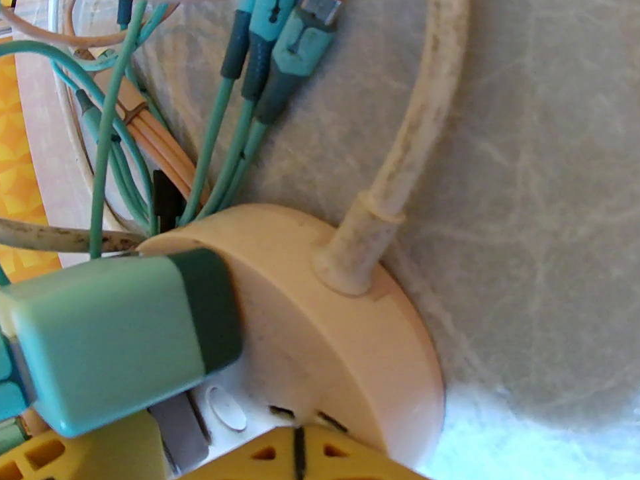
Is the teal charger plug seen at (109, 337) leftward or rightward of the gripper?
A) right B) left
B) left
